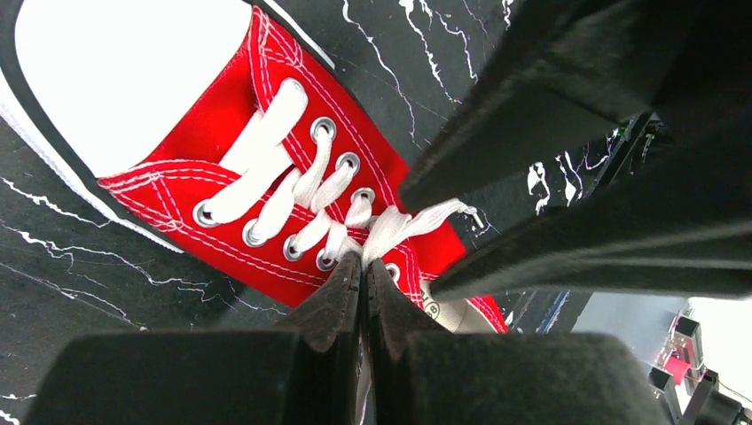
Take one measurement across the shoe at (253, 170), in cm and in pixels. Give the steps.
True size ≈ 8.4 cm
Endpoints: (209, 263), (315, 44)
Size in the image = √((315 - 209)² + (263 - 44)²) = 243 px
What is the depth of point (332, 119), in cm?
13.2
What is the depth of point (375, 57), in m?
0.19
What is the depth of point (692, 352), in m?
0.70
